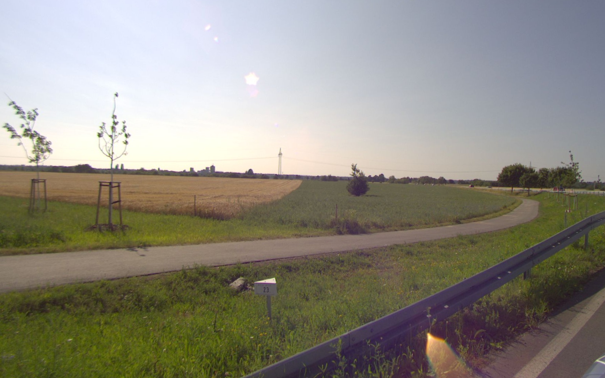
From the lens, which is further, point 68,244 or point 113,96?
point 113,96

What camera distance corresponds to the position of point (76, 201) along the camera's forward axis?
83.3ft

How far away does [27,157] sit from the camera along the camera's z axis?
807 inches

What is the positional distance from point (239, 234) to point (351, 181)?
6422 cm

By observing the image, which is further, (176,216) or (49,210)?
(49,210)

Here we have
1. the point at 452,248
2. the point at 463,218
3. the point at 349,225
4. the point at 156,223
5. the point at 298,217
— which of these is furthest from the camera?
the point at 463,218

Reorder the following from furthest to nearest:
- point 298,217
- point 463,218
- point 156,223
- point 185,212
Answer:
1. point 463,218
2. point 185,212
3. point 298,217
4. point 156,223

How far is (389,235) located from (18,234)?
13.0 meters

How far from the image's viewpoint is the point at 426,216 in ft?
77.4

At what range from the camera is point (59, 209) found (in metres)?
21.0

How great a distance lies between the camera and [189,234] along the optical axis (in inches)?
522

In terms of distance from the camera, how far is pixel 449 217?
2596cm

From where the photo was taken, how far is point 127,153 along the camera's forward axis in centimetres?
1454

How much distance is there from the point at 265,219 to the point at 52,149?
1325cm

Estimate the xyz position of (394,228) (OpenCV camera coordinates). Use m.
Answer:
(4.91, 2.02, 19.16)

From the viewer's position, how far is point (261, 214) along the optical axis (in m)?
20.1

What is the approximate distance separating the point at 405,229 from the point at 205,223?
10176mm

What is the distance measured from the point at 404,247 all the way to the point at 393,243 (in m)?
1.16

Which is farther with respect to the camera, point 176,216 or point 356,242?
point 176,216

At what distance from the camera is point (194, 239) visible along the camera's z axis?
11.9 meters

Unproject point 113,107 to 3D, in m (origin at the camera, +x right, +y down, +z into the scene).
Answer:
(-7.43, -3.08, 14.55)

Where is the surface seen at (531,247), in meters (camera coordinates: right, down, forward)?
(5.11, 1.26, 7.92)

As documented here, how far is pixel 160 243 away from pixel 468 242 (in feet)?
38.6
